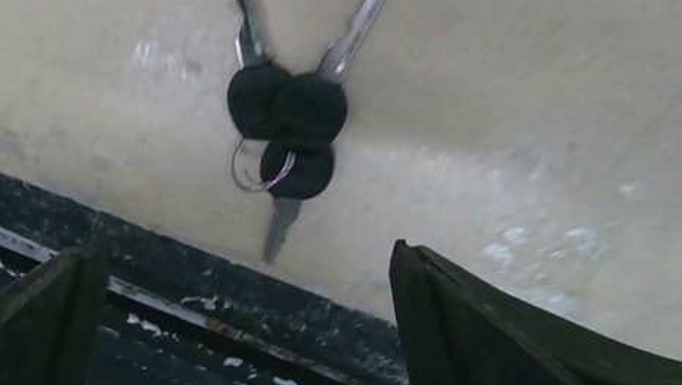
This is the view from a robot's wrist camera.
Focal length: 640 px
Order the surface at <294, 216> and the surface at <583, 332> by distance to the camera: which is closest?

surface at <583, 332>

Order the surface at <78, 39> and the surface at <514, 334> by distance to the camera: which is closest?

surface at <514, 334>

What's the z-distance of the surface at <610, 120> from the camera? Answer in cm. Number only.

18.8

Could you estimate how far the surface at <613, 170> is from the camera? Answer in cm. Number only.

19.4

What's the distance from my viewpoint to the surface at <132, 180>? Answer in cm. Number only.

21.4

